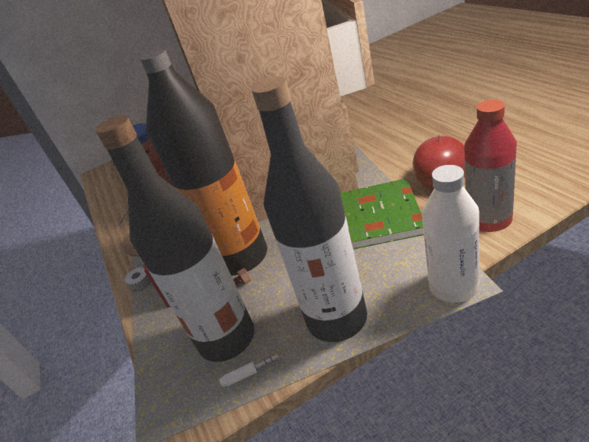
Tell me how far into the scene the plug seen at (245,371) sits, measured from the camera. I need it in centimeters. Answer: 51.8 centimeters
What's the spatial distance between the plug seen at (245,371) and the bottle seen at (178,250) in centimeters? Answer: 16.8 centimeters
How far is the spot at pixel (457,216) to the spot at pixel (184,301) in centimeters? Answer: 29.6 centimeters
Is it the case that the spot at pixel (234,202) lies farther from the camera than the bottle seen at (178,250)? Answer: Yes
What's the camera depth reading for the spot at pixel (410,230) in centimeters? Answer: 63.2 centimeters
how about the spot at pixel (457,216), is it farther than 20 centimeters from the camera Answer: Yes
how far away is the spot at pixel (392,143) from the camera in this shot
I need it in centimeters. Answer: 84.4 centimeters
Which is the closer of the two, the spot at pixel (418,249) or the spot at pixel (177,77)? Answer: The spot at pixel (177,77)
